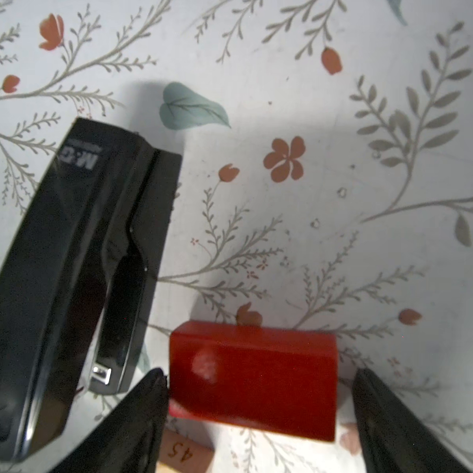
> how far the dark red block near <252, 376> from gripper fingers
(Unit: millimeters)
Roughly 9 millimeters.
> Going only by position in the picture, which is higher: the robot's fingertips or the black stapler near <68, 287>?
The black stapler near <68, 287>.
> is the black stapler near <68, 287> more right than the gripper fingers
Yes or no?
No
